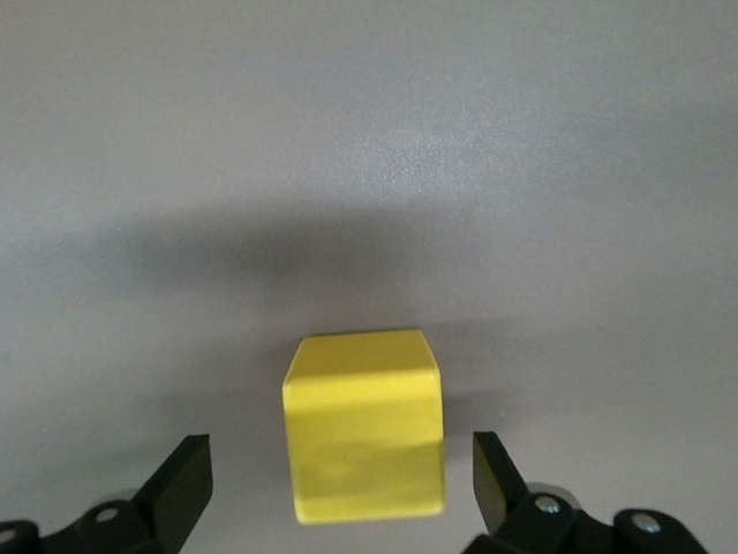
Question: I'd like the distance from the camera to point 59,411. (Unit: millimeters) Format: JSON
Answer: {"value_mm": 186}

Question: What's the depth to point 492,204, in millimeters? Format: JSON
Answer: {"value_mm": 174}

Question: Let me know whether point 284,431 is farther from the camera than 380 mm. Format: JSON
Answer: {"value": false}

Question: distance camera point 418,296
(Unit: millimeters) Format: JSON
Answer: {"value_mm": 180}

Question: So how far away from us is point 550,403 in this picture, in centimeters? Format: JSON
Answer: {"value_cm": 18.8}

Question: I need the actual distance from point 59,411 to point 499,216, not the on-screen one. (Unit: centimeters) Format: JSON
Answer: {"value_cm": 19.9}

